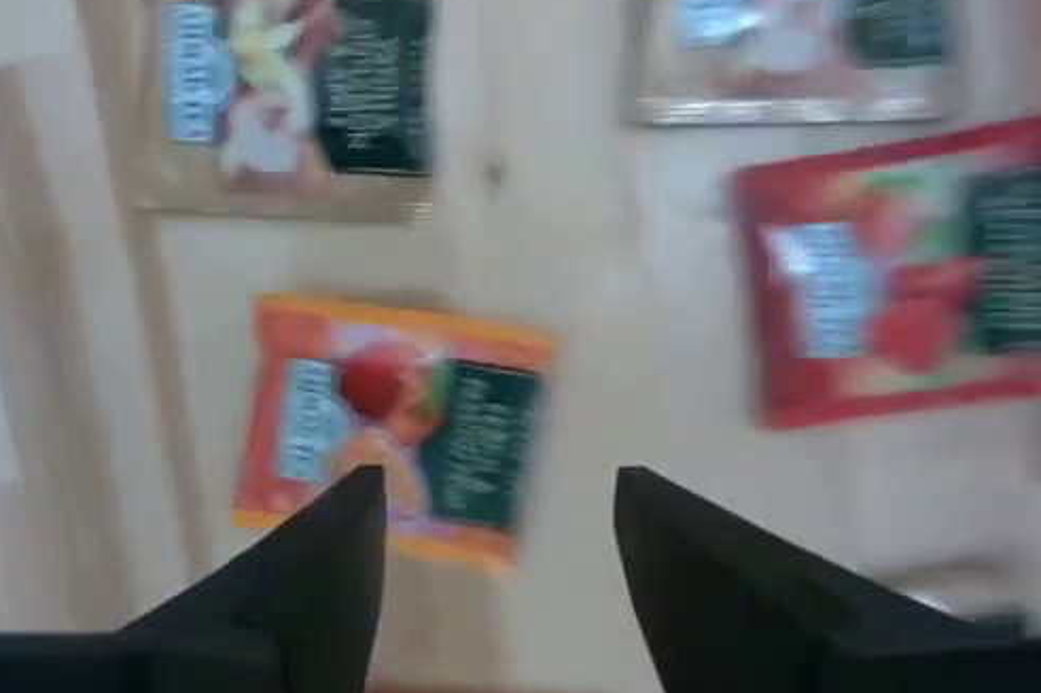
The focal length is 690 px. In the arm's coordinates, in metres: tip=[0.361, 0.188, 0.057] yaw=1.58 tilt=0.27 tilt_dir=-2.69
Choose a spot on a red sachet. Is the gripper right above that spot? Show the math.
Red sachet: pixel (910, 261)
Where the gripper would land: (507, 412)
Error right in the picture ≈ 0.094 m
Error up in the picture ≈ 0.038 m
Picture right, in the arm's axes = (cos(yaw), sin(yaw)) = (cos(1.58), sin(1.58)) = (-0.009, 1.000)
Picture up, in the arm's axes = (-sin(yaw), cos(yaw)) = (-1.000, -0.009)
Move = error right * picture right + error up * picture up = 0.094 * (-0.009, 1.000) + 0.038 * (-1.000, -0.009) = (-0.039, 0.094) m
Goal = tip + move = (0.361, 0.188) + (-0.039, 0.094) = (0.322, 0.282) m
Distance to move = sqrt((-0.039)^2 + 0.094^2) = 0.102 m
Lined up (within 0.02 m)? 0.102 >= 0.02, so no
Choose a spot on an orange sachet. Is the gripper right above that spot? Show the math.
Orange sachet: pixel (391, 431)
Where the gripper would land: (507, 412)
Error right in the picture ≈ -0.030 m
Error up in the picture ≈ -0.005 m
Picture right, in the arm's axes = (cos(yaw), sin(yaw)) = (cos(1.58), sin(1.58)) = (-0.009, 1.000)
Picture up, in the arm's axes = (-sin(yaw), cos(yaw)) = (-1.000, -0.009)
Move = error right * picture right + error up * picture up = -0.030 * (-0.009, 1.000) + (-0.005) * (-1.000, -0.009) = (0.005, -0.030) m
Goal = tip + move = (0.361, 0.188) + (0.005, -0.030) = (0.366, 0.158) m
Distance to move = sqrt(0.005^2 + (-0.030)^2) = 0.030 m
Lined up (within 0.02 m)? 0.030 >= 0.02, so no
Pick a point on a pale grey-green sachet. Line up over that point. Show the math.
Pale grey-green sachet: pixel (287, 92)
Where the gripper would land: (507, 412)
Error right in the picture ≈ -0.055 m
Error up in the picture ≈ 0.081 m
Picture right, in the arm's axes = (cos(yaw), sin(yaw)) = (cos(1.58), sin(1.58)) = (-0.009, 1.000)
Picture up, in the arm's axes = (-sin(yaw), cos(yaw)) = (-1.000, -0.009)
Move = error right * picture right + error up * picture up = -0.055 * (-0.009, 1.000) + 0.081 * (-1.000, -0.009) = (-0.081, -0.056) m
Goal = tip + move = (0.361, 0.188) + (-0.081, -0.056) = (0.280, 0.132) m
Distance to move = sqrt((-0.081)^2 + (-0.056)^2) = 0.098 m
Lined up before the move (within 0.02 m)? 0.098 >= 0.02, so no
